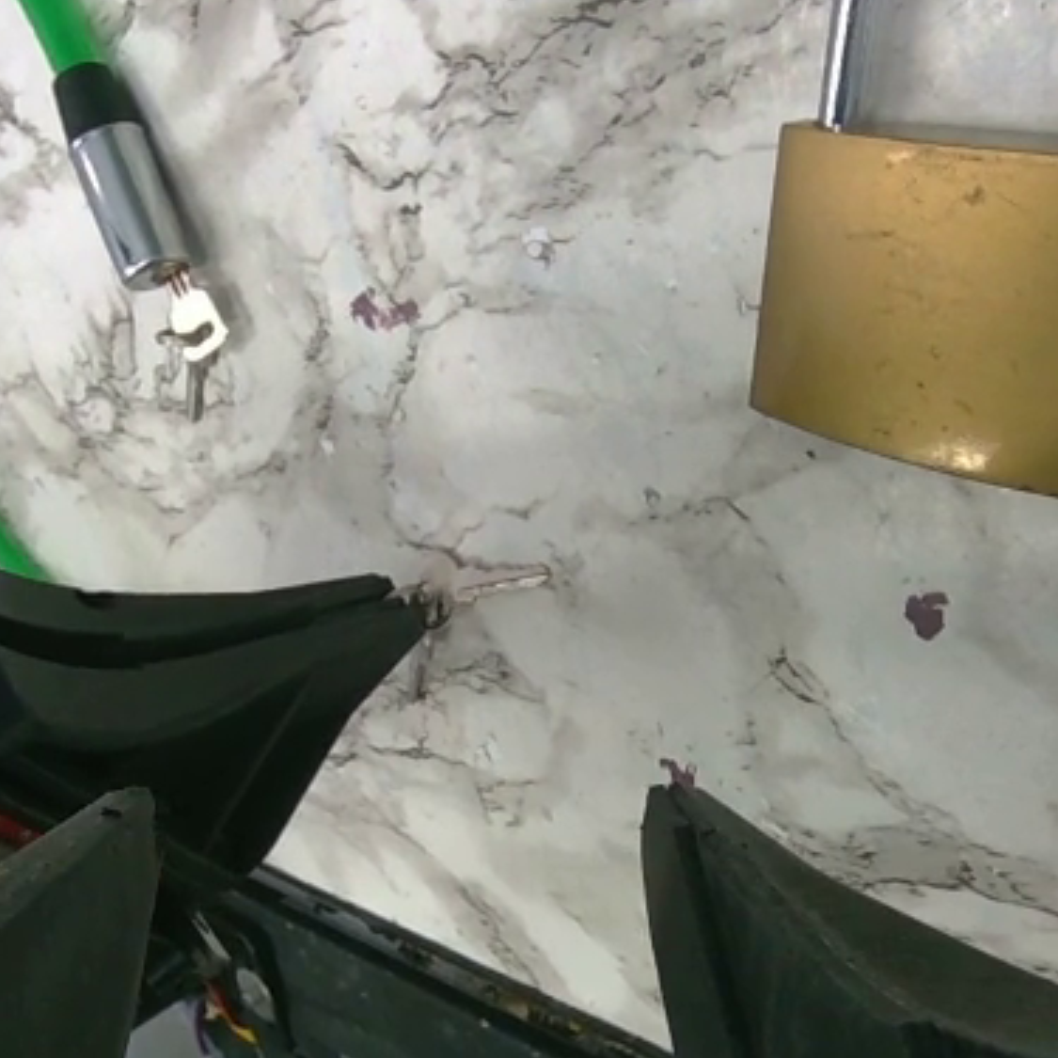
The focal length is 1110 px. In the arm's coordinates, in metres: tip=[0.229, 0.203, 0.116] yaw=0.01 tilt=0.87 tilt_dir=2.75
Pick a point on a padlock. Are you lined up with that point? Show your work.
Padlock: pixel (963, 297)
Spot straight below the gripper: (822, 565)
Error right in the image ≈ 0.023 m
Error up in the image ≈ 0.056 m
Image right, in the arm's axes = (cos(yaw), sin(yaw)) = (cos(0.01), sin(0.01)) = (1.000, 0.010)
Image up, in the arm's axes = (-sin(yaw), cos(yaw)) = (-0.010, 1.000)
Move = error right * image right + error up * image up = 0.023 * (1.000, 0.010) + 0.056 * (-0.010, 1.000) = (0.022, 0.056) m
Target = tip + move = (0.229, 0.203) + (0.022, 0.056) = (0.251, 0.259) m
Distance to move = sqrt(0.022^2 + 0.056^2) = 0.060 m
Lined up (within 0.02 m)? 0.060 >= 0.02, so no
